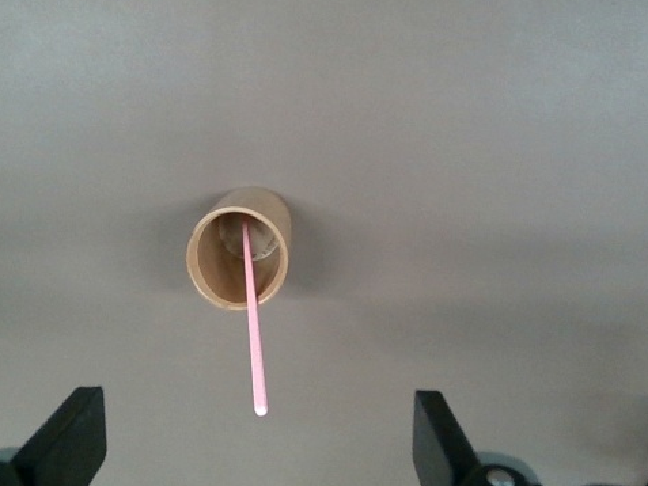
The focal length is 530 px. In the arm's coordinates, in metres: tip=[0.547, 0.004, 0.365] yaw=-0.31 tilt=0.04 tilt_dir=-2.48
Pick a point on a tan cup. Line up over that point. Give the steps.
Tan cup: pixel (216, 265)
Where the gripper would land: (292, 222)
Error right in the image ≈ -0.066 m
Error up in the image ≈ -0.033 m
Image right, in the arm's axes = (cos(yaw), sin(yaw)) = (cos(-0.31), sin(-0.31)) = (0.952, -0.305)
Image up, in the arm's axes = (-sin(yaw), cos(yaw)) = (0.305, 0.952)
Move = error right · image right + error up · image up = -0.066 · (0.952, -0.305) + (-0.033) · (0.305, 0.952) = (-0.073, -0.011) m
New position = tip + move = (0.547, 0.004) + (-0.073, -0.011) = (0.474, -0.007) m
Length of the move = √((-0.073)² + (-0.011)²) = 0.074 m
Lined up before the move (within 0.02 m)? 0.074 ≥ 0.02, so no
